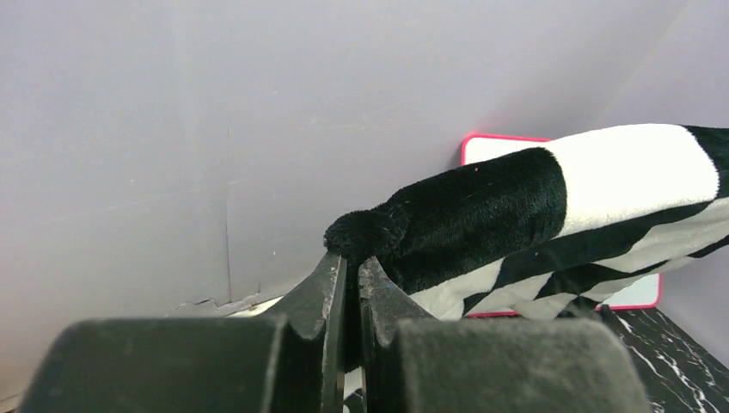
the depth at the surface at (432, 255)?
16.1 cm, roughly.

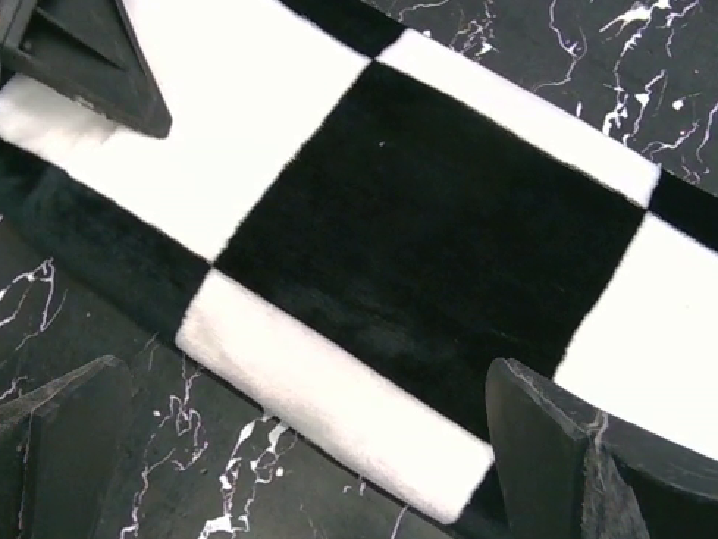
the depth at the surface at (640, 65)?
39.4 cm, roughly.

